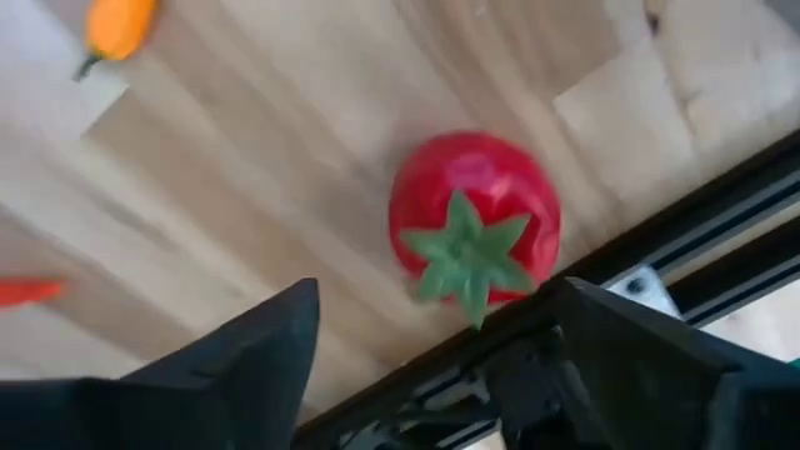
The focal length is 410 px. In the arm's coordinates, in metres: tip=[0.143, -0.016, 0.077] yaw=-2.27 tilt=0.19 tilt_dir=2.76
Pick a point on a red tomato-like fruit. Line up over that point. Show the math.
Red tomato-like fruit: pixel (474, 225)
Going straight down, the gripper lands at: (433, 231)
Offset right in the picture ≈ 0.014 m
Offset up in the picture ≈ 0.002 m
Picture right, in the arm's axes = (cos(yaw), sin(yaw)) = (cos(-2.27), sin(-2.27)) = (-0.644, -0.765)
Picture up, in the arm's axes = (-sin(yaw), cos(yaw)) = (0.765, -0.644)
Move = offset right × picture right + offset up × picture up = 0.014 × (-0.644, -0.765) + 0.002 × (0.765, -0.644) = (-0.007, -0.012) m
Goal = tip + move = (0.143, -0.016) + (-0.007, -0.012) = (0.136, -0.028) m
Length of the move = √((-0.007)² + (-0.012)²) = 0.014 m
Lined up before the move (within 0.02 m)? 0.014 < 0.02, so yes
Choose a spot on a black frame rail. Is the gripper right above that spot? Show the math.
Black frame rail: pixel (675, 238)
Going straight down, the gripper lands at: (433, 231)
Offset right in the picture ≈ 0.126 m
Offset up in the picture ≈ -0.035 m
Picture right, in the arm's axes = (cos(yaw), sin(yaw)) = (cos(-2.27), sin(-2.27)) = (-0.644, -0.765)
Picture up, in the arm's axes = (-sin(yaw), cos(yaw)) = (0.765, -0.644)
Move = offset right × picture right + offset up × picture up = 0.126 × (-0.644, -0.765) + (-0.035) × (0.765, -0.644) = (-0.108, -0.074) m
Goal = tip + move = (0.143, -0.016) + (-0.108, -0.074) = (0.035, -0.090) m
Length of the move = √((-0.108)² + (-0.074)²) = 0.131 m
Lined up (within 0.02 m)? 0.131 ≥ 0.02, so no
